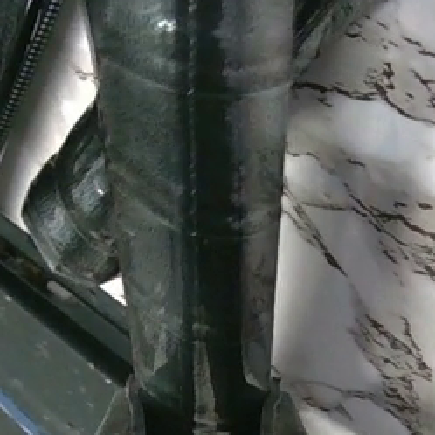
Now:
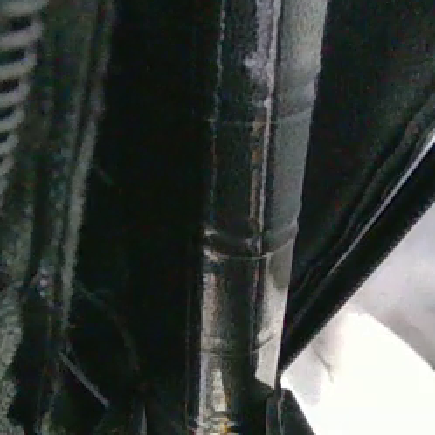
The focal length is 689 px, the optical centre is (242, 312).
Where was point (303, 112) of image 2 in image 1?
moved
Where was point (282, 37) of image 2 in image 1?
moved
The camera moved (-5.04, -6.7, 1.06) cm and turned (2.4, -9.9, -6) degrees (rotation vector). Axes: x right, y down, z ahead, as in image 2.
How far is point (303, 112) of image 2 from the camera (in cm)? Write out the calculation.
In image 1: it moved, so can't triangulate
Depth ~ 9.9 cm
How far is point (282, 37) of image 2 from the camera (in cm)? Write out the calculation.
In image 1: it moved, so can't triangulate
Depth ~ 8.8 cm
